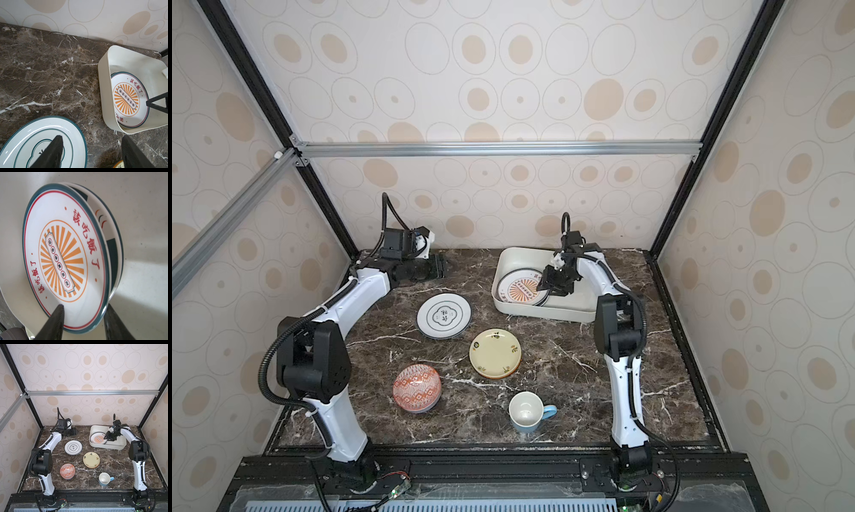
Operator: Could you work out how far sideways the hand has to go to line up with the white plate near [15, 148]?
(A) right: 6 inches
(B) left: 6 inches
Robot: (B)
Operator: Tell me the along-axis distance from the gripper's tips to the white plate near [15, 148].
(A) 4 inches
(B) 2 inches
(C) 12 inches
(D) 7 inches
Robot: (B)
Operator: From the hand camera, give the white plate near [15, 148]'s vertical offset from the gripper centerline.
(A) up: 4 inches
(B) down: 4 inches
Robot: (B)
